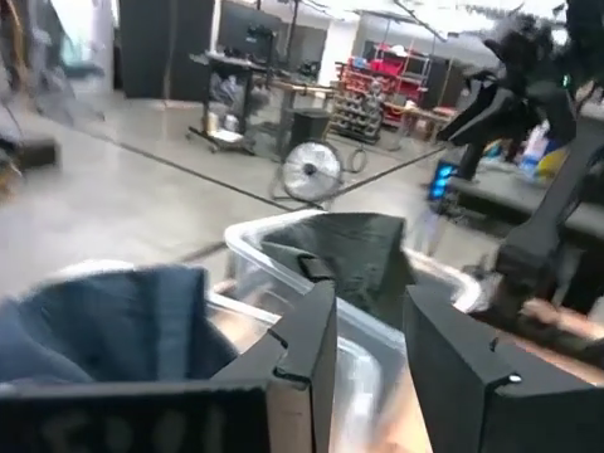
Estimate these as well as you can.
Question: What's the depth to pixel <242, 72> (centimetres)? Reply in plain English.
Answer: Depth: 429 cm.

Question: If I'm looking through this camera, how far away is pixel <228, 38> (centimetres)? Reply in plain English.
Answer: Close to 428 cm.

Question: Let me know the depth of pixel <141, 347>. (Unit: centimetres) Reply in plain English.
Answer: Approximately 31 cm.

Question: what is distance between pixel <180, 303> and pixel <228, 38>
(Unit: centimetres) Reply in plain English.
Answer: I'd say 449 cm.

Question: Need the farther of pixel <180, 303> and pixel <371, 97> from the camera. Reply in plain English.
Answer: Pixel <371, 97> sits farther back.

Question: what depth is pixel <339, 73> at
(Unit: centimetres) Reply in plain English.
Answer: Somewhere near 489 cm.

